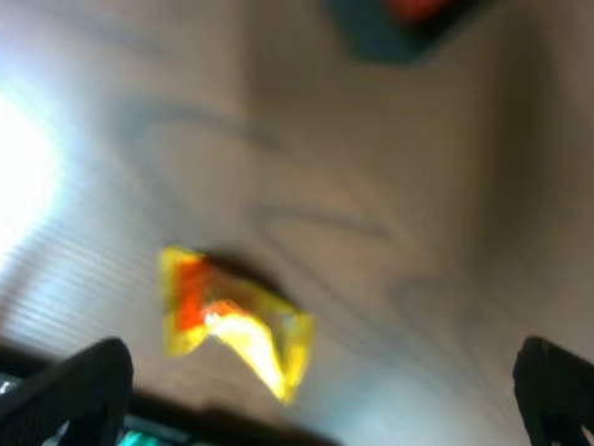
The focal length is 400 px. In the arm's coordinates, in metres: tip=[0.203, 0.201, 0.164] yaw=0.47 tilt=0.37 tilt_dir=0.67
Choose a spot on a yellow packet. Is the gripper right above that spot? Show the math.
Yellow packet: pixel (219, 305)
Where the gripper would land: (218, 183)
Offset right in the picture ≈ -0.009 m
Offset up in the picture ≈ -0.065 m
Picture right, in the arm's axes = (cos(yaw), sin(yaw)) = (cos(0.47), sin(0.47)) = (0.892, 0.453)
Picture up, in the arm's axes = (-sin(yaw), cos(yaw)) = (-0.453, 0.892)
Move = offset right · picture right + offset up · picture up = -0.009 · (0.892, 0.453) + (-0.065) · (-0.453, 0.892) = (0.021, -0.062) m
Goal = tip + move = (0.203, 0.201) + (0.021, -0.062) = (0.224, 0.139) m
Length of the move = √(0.021² + (-0.062)²) = 0.065 m
Lined up (within 0.02 m)? 0.065 ≥ 0.02, so no
